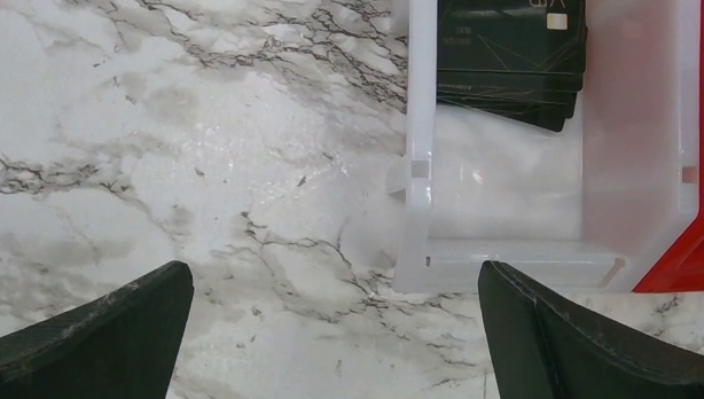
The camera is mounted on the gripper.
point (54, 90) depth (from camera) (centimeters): 27
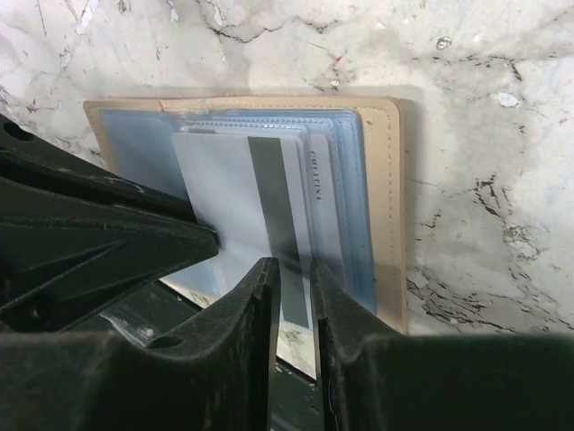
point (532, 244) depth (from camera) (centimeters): 11
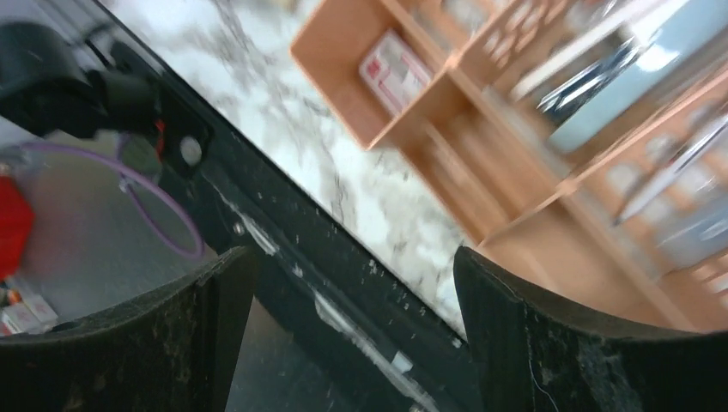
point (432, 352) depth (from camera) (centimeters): 30
